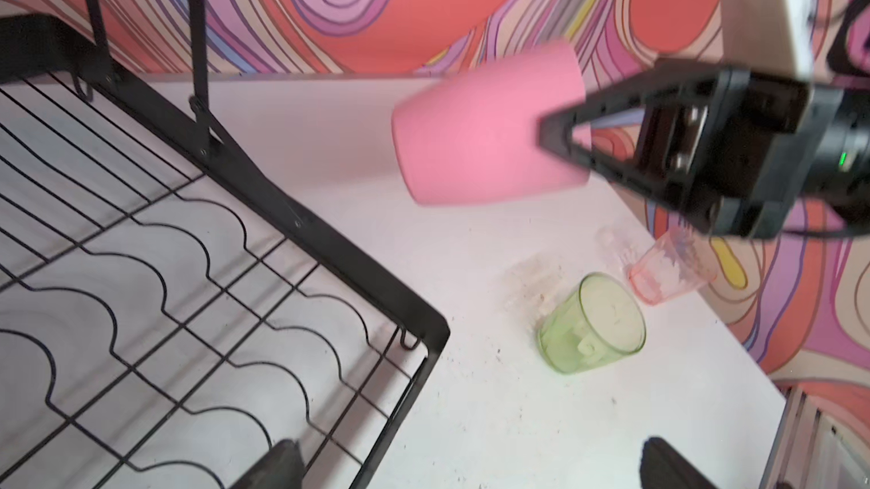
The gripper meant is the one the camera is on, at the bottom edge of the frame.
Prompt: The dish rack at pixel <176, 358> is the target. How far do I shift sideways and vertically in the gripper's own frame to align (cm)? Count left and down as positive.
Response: (19.5, 9.1)

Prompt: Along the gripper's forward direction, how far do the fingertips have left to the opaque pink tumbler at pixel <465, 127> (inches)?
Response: 5.6

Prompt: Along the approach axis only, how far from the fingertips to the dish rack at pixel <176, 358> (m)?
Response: 0.139

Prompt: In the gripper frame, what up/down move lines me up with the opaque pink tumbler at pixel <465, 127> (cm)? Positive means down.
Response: -4.9

